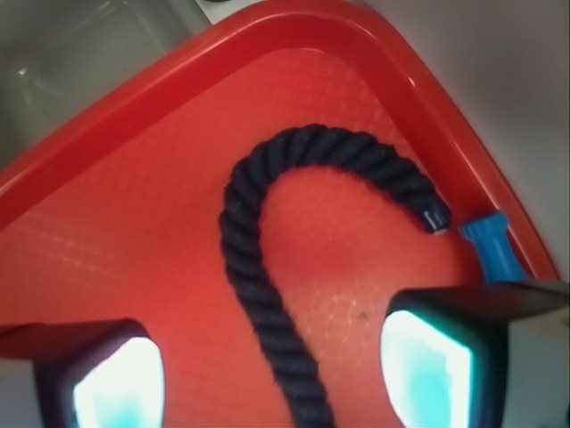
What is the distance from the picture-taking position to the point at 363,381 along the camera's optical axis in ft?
0.409

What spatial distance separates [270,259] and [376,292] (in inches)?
1.91

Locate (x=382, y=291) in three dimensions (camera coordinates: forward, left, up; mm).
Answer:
(127, -48, -32)

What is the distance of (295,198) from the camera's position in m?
0.132

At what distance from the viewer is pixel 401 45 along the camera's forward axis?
4.85 inches

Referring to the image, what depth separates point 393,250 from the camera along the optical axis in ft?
0.419

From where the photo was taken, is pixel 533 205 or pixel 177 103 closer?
pixel 533 205

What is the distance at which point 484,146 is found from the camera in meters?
0.118

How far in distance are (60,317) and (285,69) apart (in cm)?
16.0

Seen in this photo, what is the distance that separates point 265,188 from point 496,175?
0.315 feet

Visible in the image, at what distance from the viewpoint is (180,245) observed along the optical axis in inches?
5.25

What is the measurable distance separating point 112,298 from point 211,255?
5.1cm

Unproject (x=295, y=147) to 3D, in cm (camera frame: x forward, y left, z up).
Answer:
(12.2, -1.0, 2.9)

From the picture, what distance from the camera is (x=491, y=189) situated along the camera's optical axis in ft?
0.379

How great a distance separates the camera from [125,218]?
136mm

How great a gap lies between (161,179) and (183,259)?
0.039 meters

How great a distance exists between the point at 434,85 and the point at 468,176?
0.136ft

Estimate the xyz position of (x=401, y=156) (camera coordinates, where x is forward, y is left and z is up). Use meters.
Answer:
(0.130, -0.058, 0.028)

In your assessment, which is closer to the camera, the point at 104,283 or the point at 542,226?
the point at 542,226

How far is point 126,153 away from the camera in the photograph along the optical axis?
13.8 cm

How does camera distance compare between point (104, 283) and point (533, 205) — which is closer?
point (533, 205)
